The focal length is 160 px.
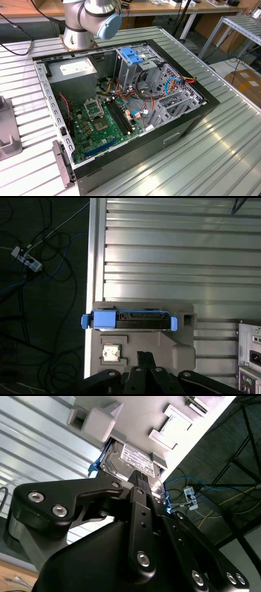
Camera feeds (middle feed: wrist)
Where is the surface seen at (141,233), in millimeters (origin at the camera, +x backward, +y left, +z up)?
(-353, -23, 140)

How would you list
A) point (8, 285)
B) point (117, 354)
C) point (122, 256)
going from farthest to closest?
1. point (8, 285)
2. point (122, 256)
3. point (117, 354)

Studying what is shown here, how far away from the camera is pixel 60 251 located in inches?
44.69

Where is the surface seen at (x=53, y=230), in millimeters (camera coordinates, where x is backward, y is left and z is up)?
(-1135, 542, 475)

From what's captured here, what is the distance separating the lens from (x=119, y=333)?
339mm

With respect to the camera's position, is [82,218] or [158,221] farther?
[82,218]

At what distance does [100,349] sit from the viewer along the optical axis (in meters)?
0.333

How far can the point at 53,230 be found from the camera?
113.5 cm

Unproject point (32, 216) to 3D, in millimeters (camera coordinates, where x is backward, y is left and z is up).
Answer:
(-1131, 695, 575)

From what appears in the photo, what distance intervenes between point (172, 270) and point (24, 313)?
1.144 m

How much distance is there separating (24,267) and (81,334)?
602mm

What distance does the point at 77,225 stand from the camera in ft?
3.753

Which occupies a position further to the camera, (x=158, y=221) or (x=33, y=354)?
(x=33, y=354)

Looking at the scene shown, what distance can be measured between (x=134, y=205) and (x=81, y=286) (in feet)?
2.856

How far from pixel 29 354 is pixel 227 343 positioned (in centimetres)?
124.2

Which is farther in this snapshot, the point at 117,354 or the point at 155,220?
the point at 155,220

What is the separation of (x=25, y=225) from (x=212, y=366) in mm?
1372

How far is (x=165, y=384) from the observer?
0.090 metres

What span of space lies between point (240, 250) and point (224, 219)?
78 mm

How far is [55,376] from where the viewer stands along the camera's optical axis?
1134 millimetres

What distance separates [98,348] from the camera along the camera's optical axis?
0.334 metres

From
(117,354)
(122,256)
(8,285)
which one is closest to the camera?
(117,354)

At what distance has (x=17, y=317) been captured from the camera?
1093 millimetres
